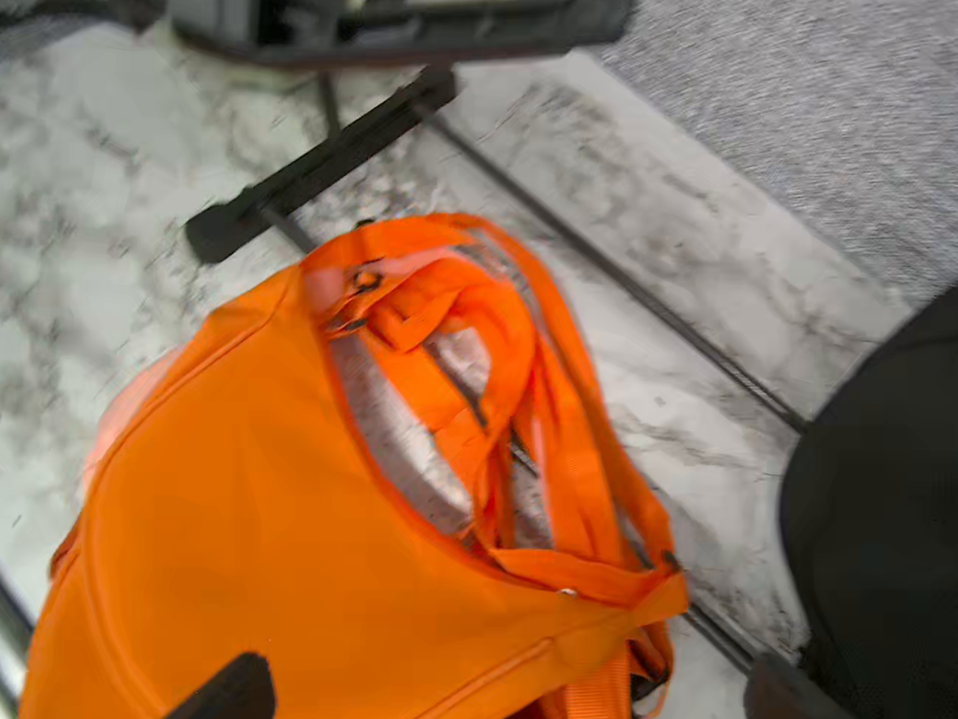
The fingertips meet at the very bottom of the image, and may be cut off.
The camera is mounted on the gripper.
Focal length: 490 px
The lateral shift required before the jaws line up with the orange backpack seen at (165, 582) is 18 centimeters to the left.
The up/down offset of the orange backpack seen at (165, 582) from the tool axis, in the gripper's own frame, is 10 centimeters down.
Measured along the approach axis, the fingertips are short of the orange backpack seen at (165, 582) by 13 centimeters.
